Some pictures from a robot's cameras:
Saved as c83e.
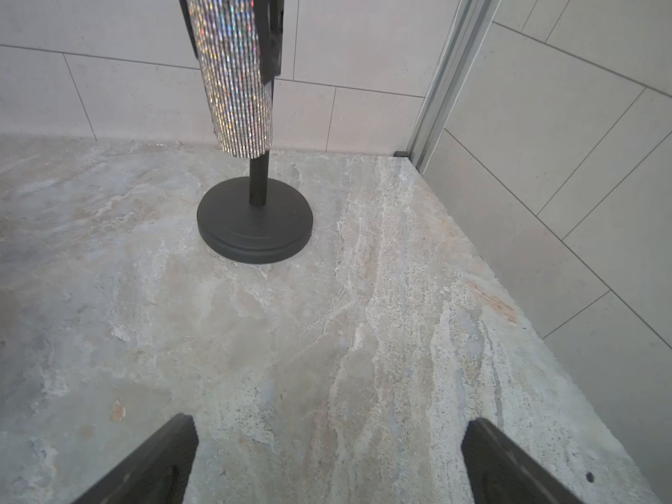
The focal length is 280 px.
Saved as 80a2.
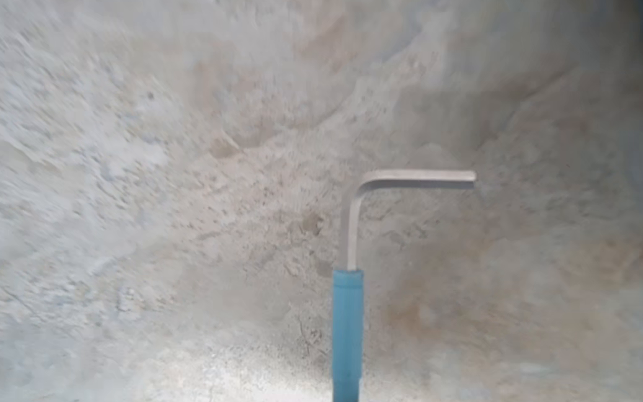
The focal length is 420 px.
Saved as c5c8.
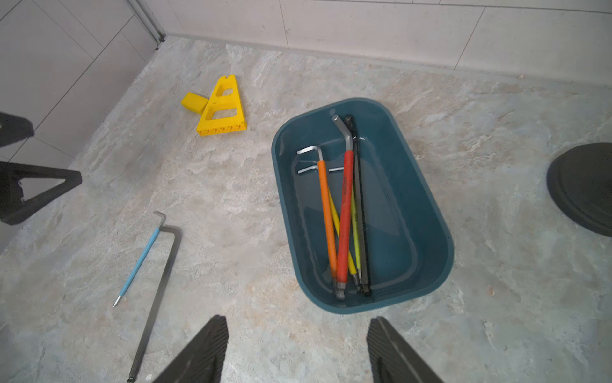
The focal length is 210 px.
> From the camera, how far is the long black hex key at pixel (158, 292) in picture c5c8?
33.0cm
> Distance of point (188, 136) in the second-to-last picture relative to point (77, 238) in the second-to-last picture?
4.7cm
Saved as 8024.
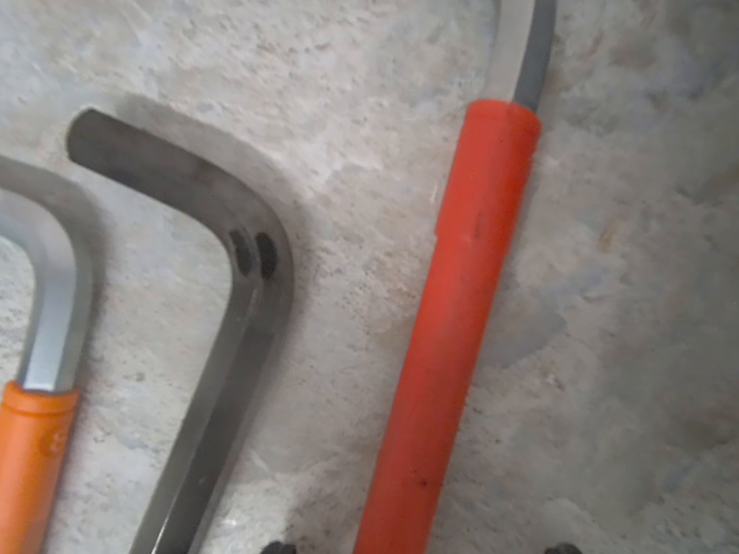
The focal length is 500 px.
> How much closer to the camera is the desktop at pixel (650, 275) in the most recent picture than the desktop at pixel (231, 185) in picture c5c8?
28.5cm
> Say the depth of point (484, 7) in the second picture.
11.8cm
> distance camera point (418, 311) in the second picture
12.9cm
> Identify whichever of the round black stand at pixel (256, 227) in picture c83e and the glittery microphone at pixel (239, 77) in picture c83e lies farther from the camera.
The round black stand
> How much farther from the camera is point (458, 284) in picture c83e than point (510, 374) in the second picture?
15.9cm
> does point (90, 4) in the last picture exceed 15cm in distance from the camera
No
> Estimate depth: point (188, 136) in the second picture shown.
13.2cm
